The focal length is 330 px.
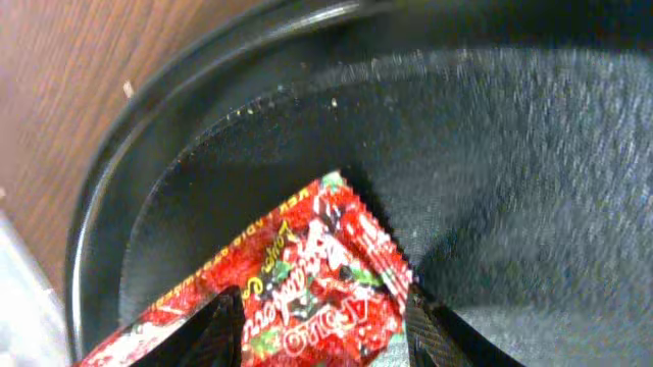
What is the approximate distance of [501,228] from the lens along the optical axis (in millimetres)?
86

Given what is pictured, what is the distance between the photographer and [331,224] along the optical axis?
97 millimetres

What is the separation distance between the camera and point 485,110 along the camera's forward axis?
80mm

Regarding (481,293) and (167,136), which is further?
(167,136)

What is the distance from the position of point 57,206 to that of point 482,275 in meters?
0.240

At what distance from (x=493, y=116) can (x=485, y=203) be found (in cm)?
2.2

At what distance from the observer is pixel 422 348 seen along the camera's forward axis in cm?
8.1

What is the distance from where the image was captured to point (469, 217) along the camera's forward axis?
0.288 ft

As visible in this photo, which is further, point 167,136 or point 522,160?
point 167,136

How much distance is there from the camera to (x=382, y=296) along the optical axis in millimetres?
95

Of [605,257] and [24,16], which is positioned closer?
[605,257]

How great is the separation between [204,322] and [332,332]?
0.042 meters

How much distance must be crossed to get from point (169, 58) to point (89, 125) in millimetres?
73

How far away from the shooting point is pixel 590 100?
71 millimetres

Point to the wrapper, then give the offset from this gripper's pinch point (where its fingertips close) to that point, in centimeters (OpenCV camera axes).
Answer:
[305, 275], offset (-0.6, -0.7, 0.3)

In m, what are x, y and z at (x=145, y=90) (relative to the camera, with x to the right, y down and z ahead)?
(-0.070, -0.036, 0.127)

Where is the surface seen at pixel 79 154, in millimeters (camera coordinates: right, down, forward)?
(-136, -17, 179)

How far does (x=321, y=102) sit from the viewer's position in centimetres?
9.5
